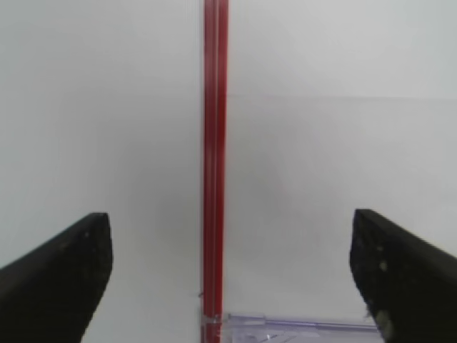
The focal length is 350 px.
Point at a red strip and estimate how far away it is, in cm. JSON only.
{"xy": [216, 242], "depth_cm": 19.3}
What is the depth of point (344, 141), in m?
0.170
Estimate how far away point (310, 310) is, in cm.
20.4
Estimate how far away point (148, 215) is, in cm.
18.9
